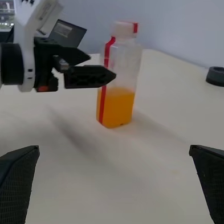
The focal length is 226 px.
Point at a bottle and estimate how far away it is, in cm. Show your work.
Pixel: (119, 75)
Endpoints: (111, 128), (128, 22)
Size in pixels = sqrt((128 - 111)^2 + (128 - 22)^2) = 107 px
Real size ≈ 15.7 cm
Distance = focal length * real size / size in pixels = 226 * 15.7 / 107 = 33.2 cm
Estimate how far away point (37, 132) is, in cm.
34.7
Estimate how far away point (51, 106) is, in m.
0.42
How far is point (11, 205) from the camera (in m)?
0.07
